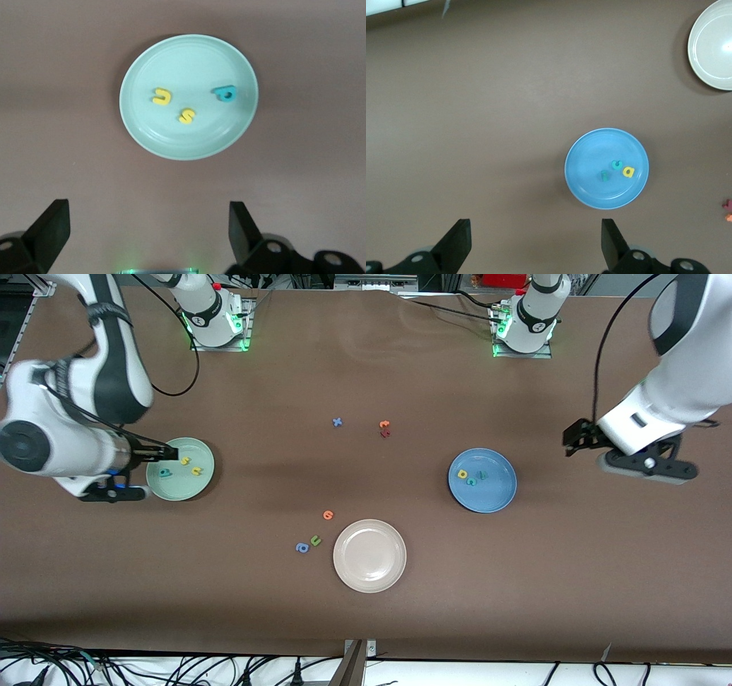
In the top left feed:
[request] my fingertips and the green plate at (182,142), less than 40 cm apart?
[reply] yes
